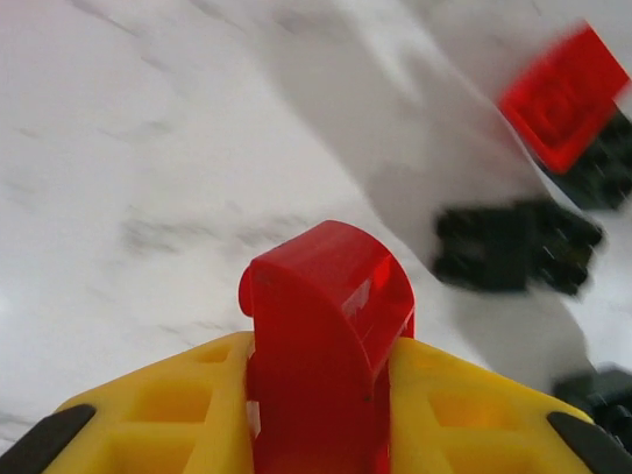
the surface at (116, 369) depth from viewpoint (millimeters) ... 163
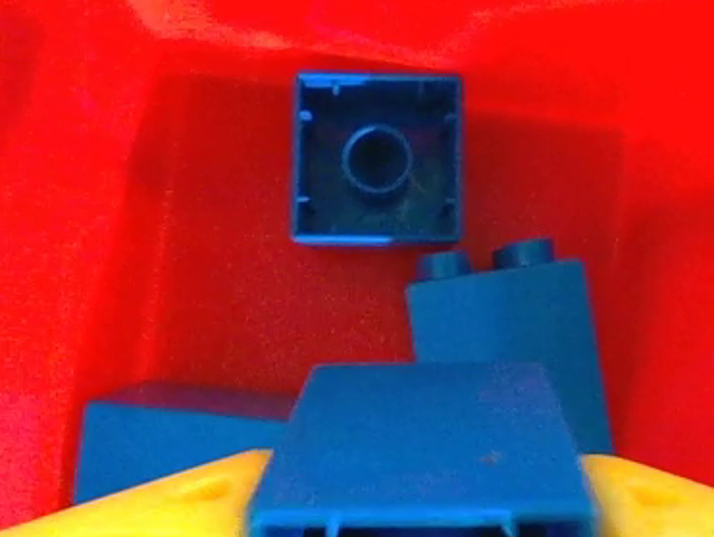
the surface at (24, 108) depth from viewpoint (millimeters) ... 104
